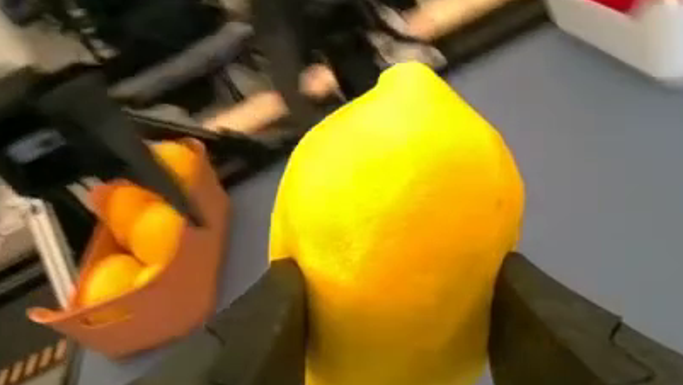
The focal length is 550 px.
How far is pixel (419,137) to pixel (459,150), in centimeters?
0.7
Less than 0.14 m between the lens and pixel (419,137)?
yes
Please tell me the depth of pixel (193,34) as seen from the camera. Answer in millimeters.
254
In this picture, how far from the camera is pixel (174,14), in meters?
0.250
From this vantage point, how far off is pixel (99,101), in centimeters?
22.3
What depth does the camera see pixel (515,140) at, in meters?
0.476
